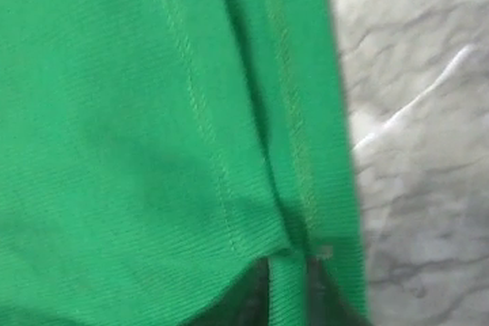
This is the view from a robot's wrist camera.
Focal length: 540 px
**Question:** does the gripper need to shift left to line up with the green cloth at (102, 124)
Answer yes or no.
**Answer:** yes

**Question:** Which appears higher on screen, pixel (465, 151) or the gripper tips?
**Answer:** pixel (465, 151)

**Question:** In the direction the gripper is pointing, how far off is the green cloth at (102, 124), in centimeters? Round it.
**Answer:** 4 cm

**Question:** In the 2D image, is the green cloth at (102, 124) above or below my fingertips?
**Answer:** above

